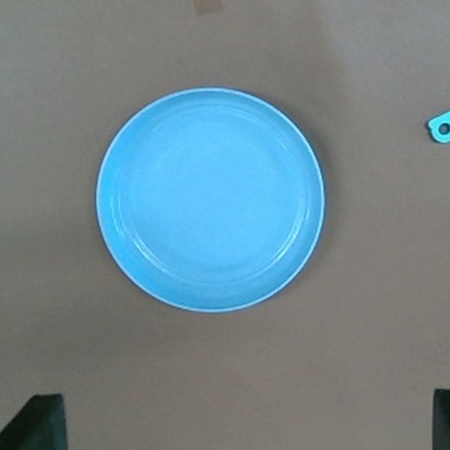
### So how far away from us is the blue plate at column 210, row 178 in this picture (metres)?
about 0.558m

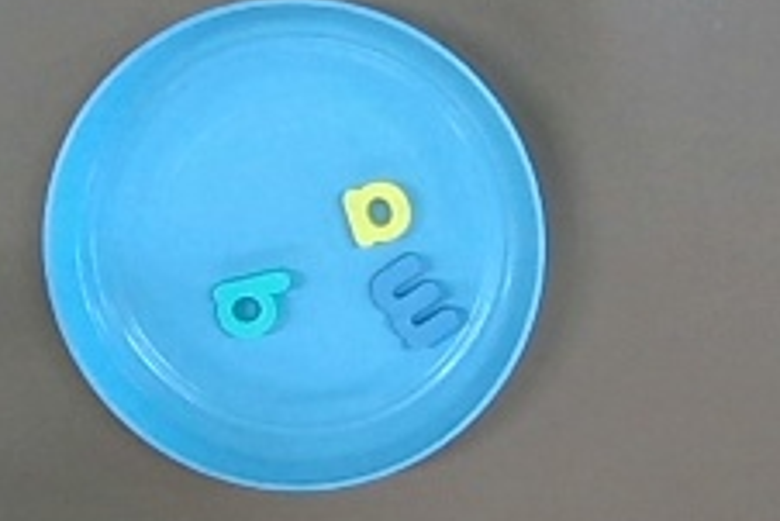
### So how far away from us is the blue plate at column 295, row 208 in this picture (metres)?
about 0.545m

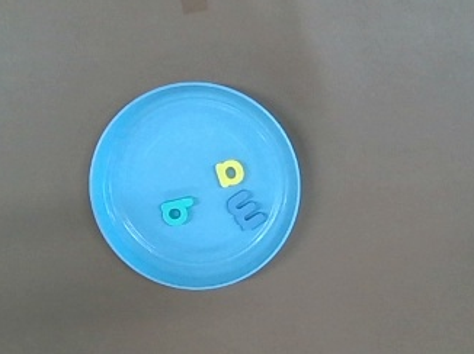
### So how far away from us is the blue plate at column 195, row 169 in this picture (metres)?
about 0.546m

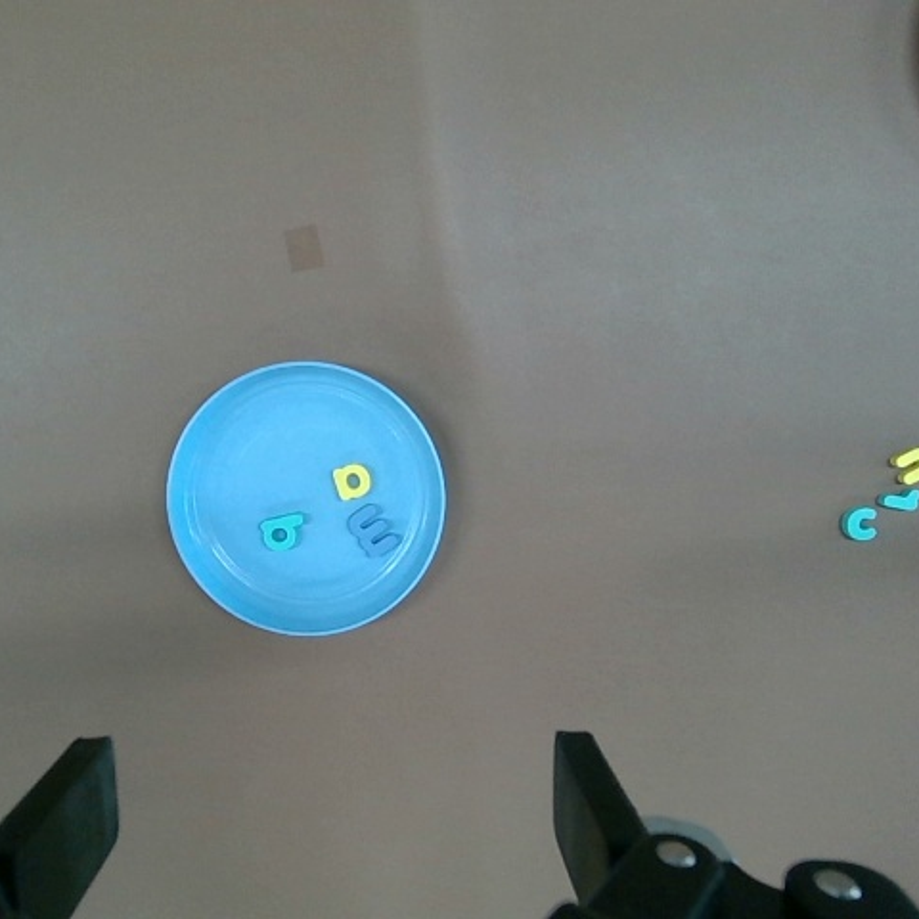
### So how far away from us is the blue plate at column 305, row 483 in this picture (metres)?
about 0.545m

